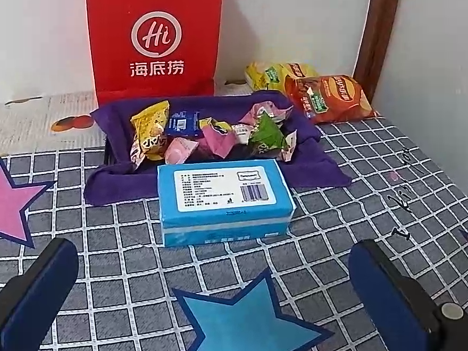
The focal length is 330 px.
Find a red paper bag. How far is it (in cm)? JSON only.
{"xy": [152, 15], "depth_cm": 49.4}
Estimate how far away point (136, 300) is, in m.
0.315
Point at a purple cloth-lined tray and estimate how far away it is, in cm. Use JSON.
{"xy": [114, 183], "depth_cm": 41.6}
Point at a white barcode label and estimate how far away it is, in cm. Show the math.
Pixel: (206, 187)
Edge pixels: (175, 191), (270, 185)
Apparent size = sqrt((270 - 175)**2 + (191 - 185)**2) = 95 px
Real size ~ 11.3 cm
Depth = focal length * real size / apparent size = 330 * 11.3 / 95 = 39.3 cm
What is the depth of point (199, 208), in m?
0.357
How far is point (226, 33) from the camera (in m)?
0.685
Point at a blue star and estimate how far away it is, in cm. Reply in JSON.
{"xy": [244, 341], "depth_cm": 28.5}
